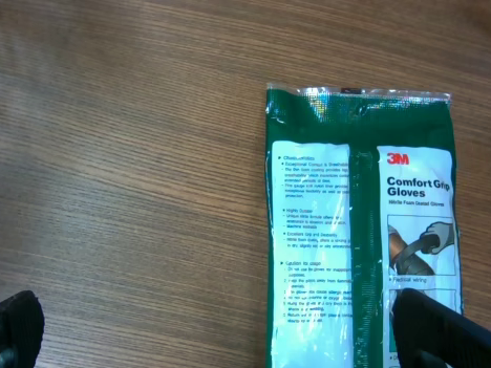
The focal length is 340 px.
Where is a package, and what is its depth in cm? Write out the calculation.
Position in the image: (360, 142)
Opposite edges: (271, 231), (457, 230)
Span in pixels = sqrt((457 - 271)^2 + (231 - 230)^2) = 186 px
Actual span ≈ 12.7 cm
Distance = focal length * actual span / span in pixels = 340 * 12.7 / 186 = 23.2 cm
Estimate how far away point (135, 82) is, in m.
0.24
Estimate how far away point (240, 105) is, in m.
0.24
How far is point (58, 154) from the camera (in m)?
0.23
